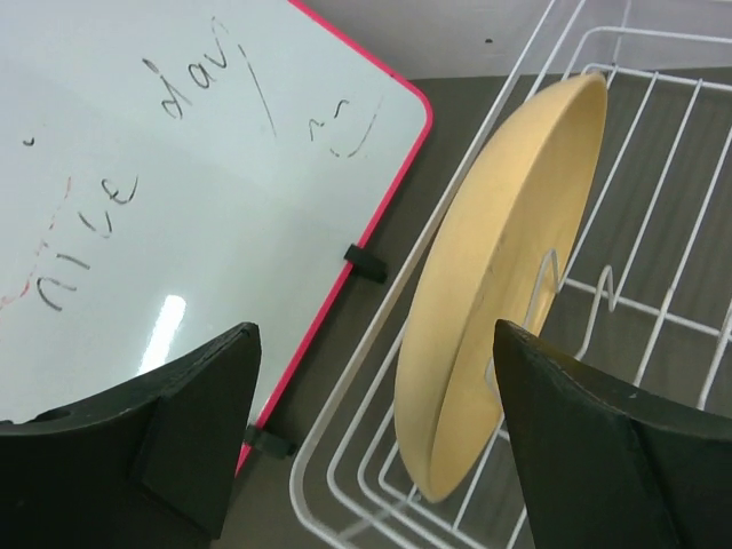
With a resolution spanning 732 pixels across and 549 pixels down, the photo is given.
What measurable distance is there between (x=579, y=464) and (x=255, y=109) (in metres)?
0.319

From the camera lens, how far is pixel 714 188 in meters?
0.311

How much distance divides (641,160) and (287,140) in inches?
10.48

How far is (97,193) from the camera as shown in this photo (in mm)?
290

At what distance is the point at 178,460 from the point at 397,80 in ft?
1.154

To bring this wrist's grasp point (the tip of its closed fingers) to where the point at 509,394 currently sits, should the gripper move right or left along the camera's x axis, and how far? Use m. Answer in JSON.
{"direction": "right", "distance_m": 0.040}

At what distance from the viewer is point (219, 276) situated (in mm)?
307

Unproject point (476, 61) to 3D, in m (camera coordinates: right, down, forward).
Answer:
(0.094, -0.193, 0.400)

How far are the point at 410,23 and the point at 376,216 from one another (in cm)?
18.1

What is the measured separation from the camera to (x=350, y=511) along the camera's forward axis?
11.28 inches

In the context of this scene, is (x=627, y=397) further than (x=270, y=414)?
No

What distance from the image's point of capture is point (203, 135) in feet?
1.038

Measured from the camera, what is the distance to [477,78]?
40.4 centimetres

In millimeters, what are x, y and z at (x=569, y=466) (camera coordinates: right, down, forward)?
(40, 39, 90)

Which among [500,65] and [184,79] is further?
[500,65]

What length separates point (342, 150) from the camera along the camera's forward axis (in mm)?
348

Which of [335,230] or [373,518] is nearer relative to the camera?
[373,518]

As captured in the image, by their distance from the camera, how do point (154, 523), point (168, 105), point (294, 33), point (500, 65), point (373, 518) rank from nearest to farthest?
point (154, 523) < point (373, 518) < point (168, 105) < point (294, 33) < point (500, 65)

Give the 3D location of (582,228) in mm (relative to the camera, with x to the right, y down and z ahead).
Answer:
(152, -34, 320)

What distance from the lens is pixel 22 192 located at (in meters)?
0.276

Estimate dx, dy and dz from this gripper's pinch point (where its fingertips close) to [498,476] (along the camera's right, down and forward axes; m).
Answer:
(0.076, 0.104, 0.122)

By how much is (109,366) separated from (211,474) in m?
0.213

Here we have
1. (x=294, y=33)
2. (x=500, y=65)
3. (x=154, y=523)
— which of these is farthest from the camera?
(x=500, y=65)

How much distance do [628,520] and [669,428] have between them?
0.76 inches

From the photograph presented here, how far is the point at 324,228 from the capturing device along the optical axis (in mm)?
335

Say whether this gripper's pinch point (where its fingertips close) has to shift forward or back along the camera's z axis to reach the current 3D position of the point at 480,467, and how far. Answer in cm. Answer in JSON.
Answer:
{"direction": "forward", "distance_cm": 12.2}

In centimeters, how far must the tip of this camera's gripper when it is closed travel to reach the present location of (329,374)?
18.9
